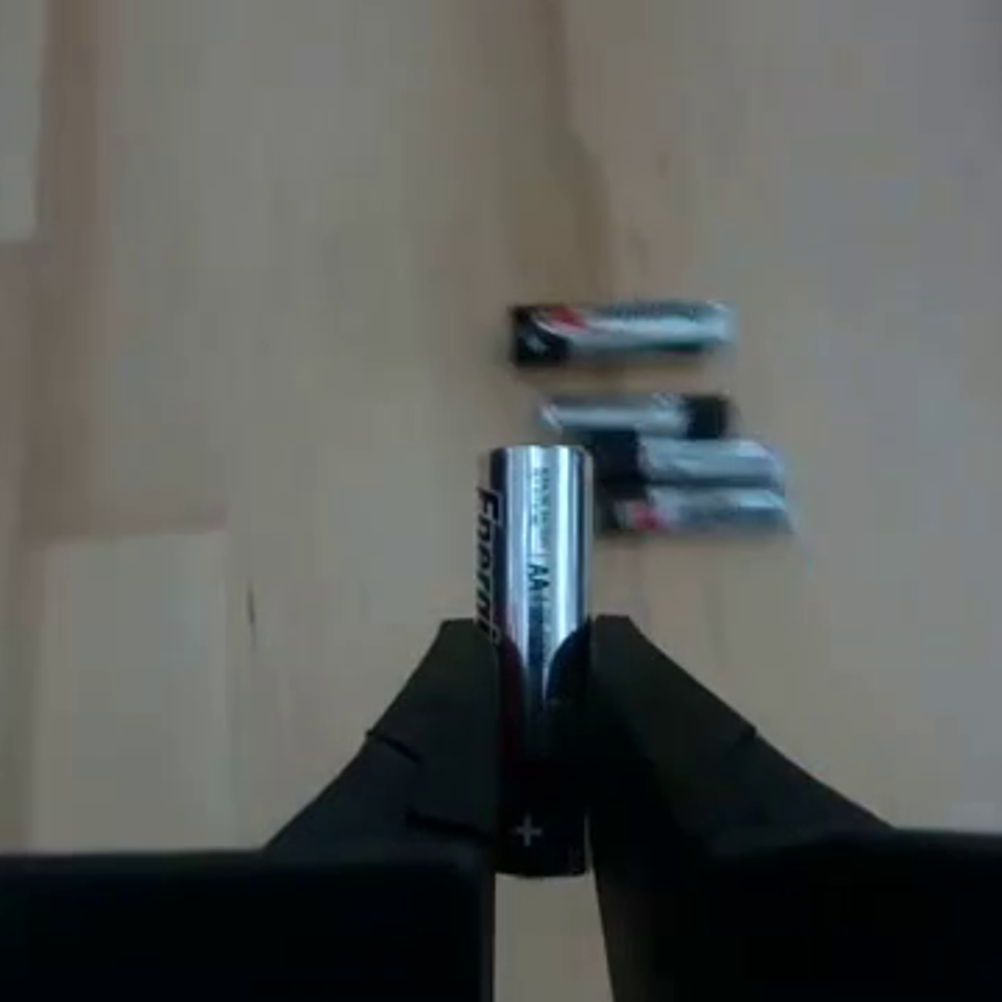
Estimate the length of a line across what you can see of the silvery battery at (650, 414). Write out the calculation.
True span ≈ 4.2 cm
Edges: (541, 412), (733, 417)
Apparent span = √((733 - 541)² + (417 - 412)²) = 192 px
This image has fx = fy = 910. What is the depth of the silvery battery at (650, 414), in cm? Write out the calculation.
Depth = focal length × true span / apparent span = 910 × 4.2 / 192 = 19.9 cm
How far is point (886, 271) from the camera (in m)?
0.218
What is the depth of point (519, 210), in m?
0.222
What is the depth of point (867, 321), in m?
0.214
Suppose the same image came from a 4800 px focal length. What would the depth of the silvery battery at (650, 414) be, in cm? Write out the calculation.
Depth = focal length × true span / apparent span = 4800 × 4.2 / 192 = 105.0 cm
